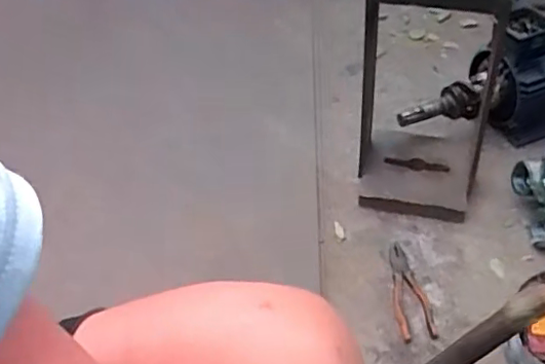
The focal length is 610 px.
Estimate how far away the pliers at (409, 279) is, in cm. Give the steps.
Edge pixels: (393, 242), (436, 339)
Physical size across the view ≈ 17.5 cm
Size in the image = sqrt((436 - 393)^2 + (339 - 242)^2) = 106 px
Distance from the camera = focal length * physical size / size in the image = 610 * 17.5 / 106 = 100.7 cm
